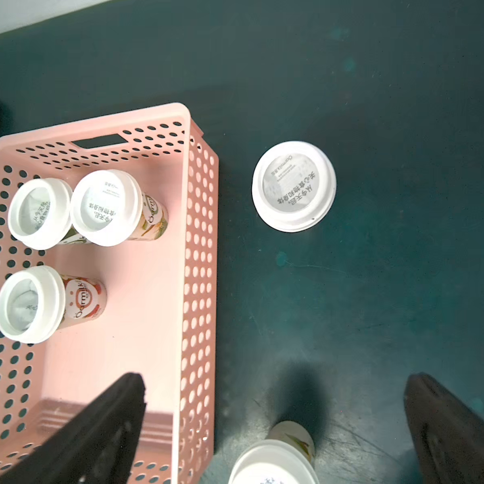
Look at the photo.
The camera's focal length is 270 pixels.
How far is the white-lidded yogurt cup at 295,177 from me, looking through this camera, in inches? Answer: 9.1 inches.
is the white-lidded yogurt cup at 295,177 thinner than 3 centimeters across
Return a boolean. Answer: False
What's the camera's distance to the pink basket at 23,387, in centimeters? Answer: 33.0 centimeters.
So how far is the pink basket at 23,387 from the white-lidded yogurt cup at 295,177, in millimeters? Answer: 401 millimeters.
